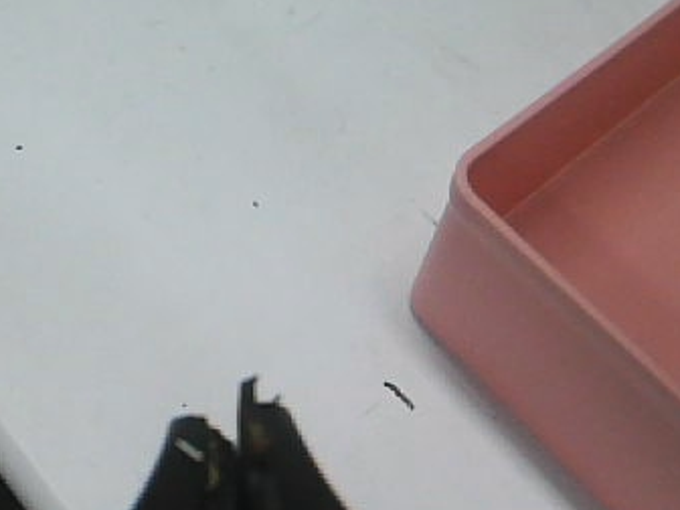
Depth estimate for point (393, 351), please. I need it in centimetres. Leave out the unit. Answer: 41.8
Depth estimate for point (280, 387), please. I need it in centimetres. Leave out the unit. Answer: 40.0
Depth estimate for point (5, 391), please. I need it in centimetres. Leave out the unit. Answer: 37.2
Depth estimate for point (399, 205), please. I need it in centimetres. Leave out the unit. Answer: 45.1
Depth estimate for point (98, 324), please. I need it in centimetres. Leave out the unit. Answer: 39.3
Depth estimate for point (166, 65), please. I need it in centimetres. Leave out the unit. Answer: 45.8
